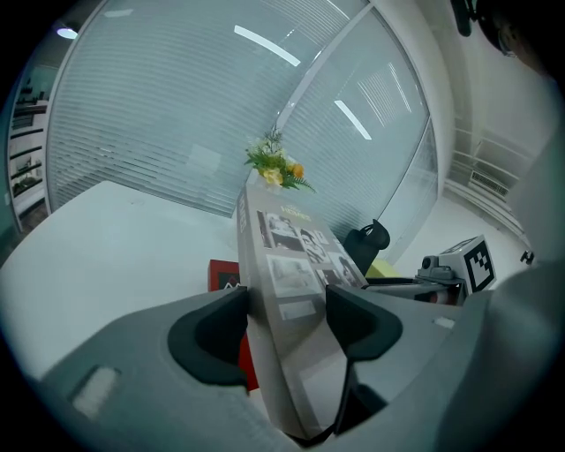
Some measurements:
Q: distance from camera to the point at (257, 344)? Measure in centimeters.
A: 6.8 cm.
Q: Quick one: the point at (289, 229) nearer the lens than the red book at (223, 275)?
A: Yes.
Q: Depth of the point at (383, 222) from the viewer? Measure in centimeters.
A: 109.1 cm.
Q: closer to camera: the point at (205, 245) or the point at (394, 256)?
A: The point at (205, 245).
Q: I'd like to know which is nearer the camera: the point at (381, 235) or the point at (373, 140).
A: The point at (373, 140).
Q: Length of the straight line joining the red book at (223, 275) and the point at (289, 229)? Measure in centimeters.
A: 20.2 cm.
